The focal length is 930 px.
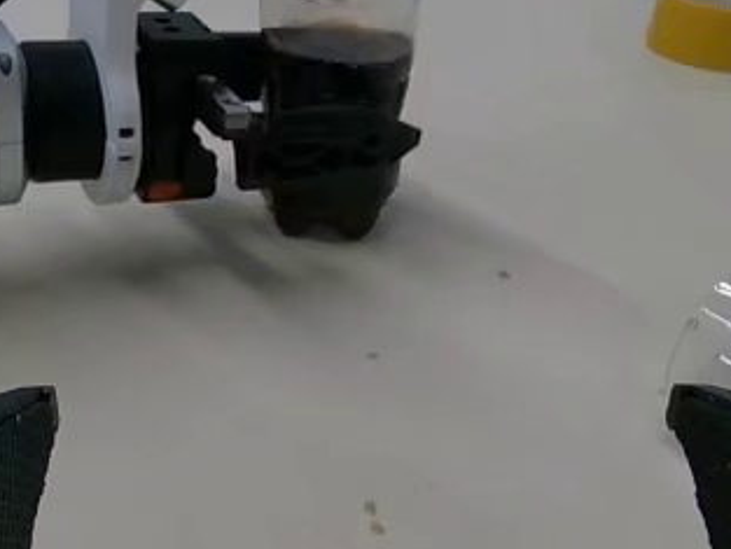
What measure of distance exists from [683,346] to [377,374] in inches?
4.39

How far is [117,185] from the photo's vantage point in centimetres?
32.1

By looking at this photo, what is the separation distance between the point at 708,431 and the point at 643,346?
24.2 centimetres

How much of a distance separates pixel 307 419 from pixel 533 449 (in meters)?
0.07

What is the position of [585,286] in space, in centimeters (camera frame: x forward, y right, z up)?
(36.7, 8.4, -0.5)

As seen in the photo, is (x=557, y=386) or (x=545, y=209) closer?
(x=557, y=386)

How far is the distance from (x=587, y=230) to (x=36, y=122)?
0.23 m

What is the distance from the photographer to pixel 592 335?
33.8 centimetres

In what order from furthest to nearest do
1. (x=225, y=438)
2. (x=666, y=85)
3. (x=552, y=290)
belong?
1. (x=666, y=85)
2. (x=552, y=290)
3. (x=225, y=438)

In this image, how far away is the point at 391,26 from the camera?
0.34 meters

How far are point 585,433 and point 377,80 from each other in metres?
0.15

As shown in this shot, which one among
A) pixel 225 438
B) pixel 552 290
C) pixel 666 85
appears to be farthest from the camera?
pixel 666 85

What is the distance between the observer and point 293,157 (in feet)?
1.14

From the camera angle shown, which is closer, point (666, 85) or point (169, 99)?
point (169, 99)

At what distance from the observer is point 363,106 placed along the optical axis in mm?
347

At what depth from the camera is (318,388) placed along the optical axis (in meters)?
0.30

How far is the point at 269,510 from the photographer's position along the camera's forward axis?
0.25 metres

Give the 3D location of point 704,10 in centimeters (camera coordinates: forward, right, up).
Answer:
(59.9, 20.7, 16.2)

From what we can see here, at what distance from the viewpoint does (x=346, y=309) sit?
1.111 feet

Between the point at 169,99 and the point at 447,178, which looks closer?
the point at 169,99

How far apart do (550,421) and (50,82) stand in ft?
0.64

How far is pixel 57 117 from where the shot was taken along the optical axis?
11.87 inches

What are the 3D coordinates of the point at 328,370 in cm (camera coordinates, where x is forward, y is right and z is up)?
(30.7, -1.3, -3.2)
